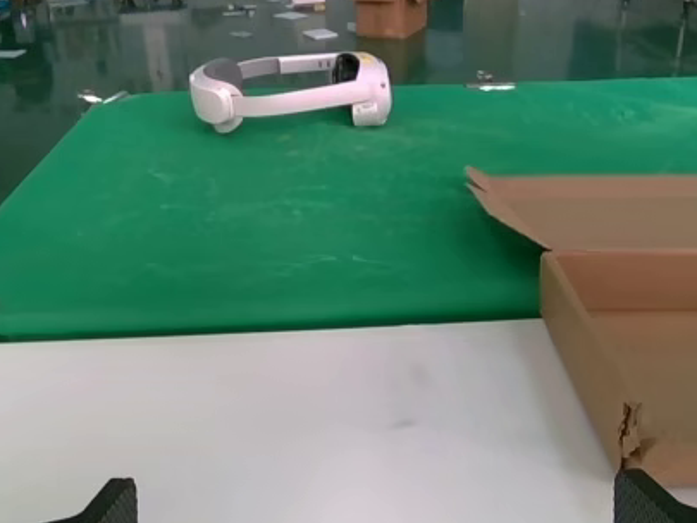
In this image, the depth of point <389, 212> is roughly 0.66 metres.
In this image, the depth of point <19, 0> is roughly 5.31 metres.
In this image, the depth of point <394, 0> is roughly 4.08 metres.
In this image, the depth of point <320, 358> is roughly 0.49 metres.
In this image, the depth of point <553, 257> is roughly 0.50 metres.
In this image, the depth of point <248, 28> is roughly 4.64 metres.
